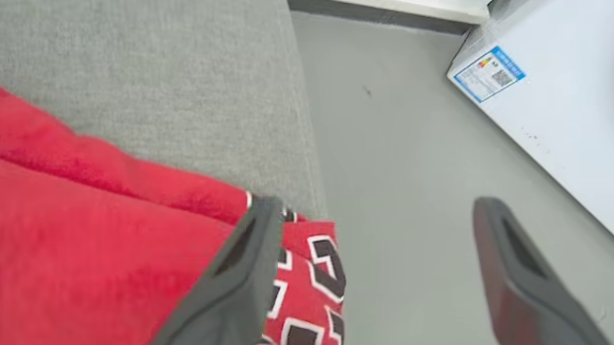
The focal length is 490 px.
> What is the true 3D distance from the spot at pixel (186, 279) to the spot at pixel (16, 173)?
3.2 inches
> Work out whether the spot at pixel (16, 173) or the spot at pixel (232, 57) is the more distant one.
the spot at pixel (232, 57)
> Is the spot at pixel (246, 142) located more distant from the camera compared to the spot at pixel (186, 279)? Yes or no?
yes
